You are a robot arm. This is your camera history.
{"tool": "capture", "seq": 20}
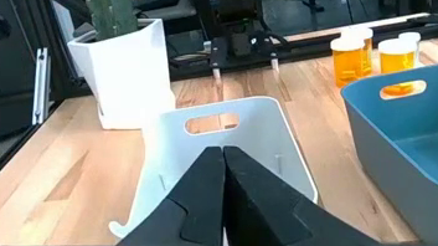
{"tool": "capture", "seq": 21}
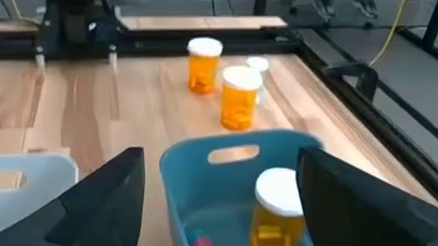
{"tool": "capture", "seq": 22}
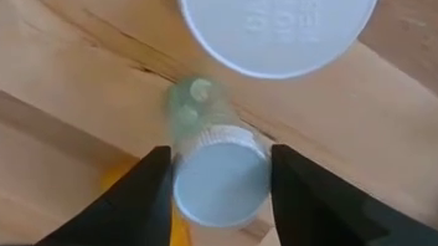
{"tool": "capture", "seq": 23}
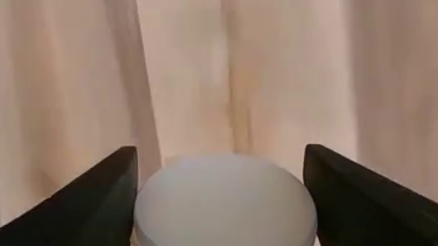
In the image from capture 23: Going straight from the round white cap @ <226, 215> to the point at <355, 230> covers 0.03 meters.
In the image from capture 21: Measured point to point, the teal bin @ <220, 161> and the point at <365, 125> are 0.26 meters apart.
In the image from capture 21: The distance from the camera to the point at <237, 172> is 0.36 meters.
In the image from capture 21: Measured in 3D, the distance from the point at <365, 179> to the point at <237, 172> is 0.28 meters.
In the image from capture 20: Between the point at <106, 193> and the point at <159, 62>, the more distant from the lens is the point at <159, 62>.
